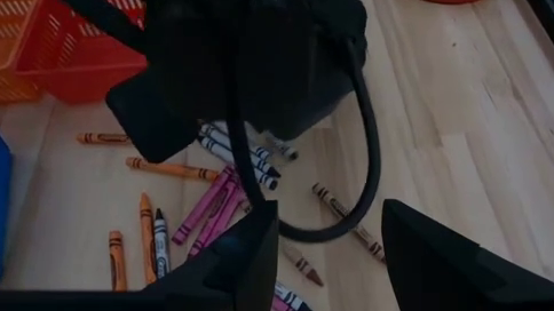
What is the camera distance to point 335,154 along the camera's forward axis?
1.085ft

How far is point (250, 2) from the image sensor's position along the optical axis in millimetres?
117

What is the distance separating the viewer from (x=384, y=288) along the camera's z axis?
27.2 cm

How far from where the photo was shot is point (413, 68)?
37.7 centimetres

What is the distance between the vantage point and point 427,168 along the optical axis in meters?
0.319

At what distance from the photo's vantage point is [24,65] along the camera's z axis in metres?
0.339

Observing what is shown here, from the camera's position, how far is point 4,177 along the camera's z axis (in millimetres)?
324

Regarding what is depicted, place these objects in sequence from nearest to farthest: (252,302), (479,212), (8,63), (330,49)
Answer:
(252,302) → (330,49) → (479,212) → (8,63)

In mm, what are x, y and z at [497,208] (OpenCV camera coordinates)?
(182, 44, 296)

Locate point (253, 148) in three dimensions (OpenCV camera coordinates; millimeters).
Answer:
(-21, -7, 335)

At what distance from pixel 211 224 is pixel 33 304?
266mm

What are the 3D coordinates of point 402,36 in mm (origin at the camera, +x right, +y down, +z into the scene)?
(138, -132, 401)

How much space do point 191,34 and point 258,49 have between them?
2.3cm

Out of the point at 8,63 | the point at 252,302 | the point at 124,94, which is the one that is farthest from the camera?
the point at 8,63

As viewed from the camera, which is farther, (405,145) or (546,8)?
(546,8)

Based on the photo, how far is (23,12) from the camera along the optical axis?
39.8 centimetres

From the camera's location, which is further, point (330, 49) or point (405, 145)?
point (405, 145)

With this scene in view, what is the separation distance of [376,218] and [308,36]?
206 mm

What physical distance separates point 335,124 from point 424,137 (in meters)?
0.082

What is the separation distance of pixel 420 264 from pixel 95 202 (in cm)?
30.5

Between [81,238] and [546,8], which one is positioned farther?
[546,8]

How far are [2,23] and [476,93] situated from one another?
1.639 ft

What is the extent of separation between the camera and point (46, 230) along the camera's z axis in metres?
0.311
